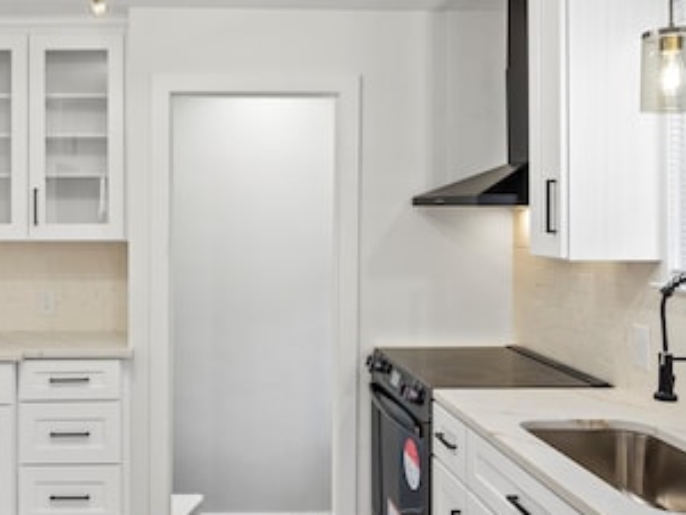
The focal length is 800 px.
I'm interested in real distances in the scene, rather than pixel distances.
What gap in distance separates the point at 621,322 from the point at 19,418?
2440 mm

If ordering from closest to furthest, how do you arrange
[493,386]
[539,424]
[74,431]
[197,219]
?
1. [539,424]
2. [493,386]
3. [74,431]
4. [197,219]

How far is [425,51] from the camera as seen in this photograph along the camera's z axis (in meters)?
3.73

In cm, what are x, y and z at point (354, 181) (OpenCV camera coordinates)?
(4, -35, 368)

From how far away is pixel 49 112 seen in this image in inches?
144

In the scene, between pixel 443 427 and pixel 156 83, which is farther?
pixel 156 83

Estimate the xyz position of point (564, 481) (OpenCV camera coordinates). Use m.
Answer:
(0.47, 0.49, 1.89)

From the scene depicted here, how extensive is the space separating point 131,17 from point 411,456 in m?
2.20

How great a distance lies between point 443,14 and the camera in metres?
3.73

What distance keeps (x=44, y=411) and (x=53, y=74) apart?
159cm

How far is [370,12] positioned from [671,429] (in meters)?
2.15

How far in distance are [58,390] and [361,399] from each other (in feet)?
4.45

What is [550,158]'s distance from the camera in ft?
9.22

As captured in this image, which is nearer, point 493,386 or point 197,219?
point 493,386

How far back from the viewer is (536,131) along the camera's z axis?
9.50 ft

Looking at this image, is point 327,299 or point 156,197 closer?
point 156,197

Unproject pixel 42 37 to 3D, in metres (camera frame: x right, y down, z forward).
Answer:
(-1.43, -1.05, 3.59)

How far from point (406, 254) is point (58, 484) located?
187cm

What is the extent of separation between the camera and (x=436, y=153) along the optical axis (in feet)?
12.3

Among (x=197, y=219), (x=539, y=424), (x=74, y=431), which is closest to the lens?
(x=539, y=424)

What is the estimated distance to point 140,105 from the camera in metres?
3.49

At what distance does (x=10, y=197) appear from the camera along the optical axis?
11.9 feet

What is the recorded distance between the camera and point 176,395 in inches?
174
